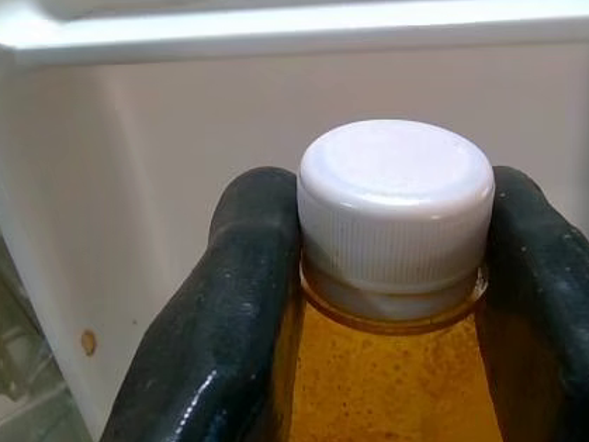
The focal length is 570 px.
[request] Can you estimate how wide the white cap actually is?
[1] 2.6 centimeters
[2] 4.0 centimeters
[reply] 1
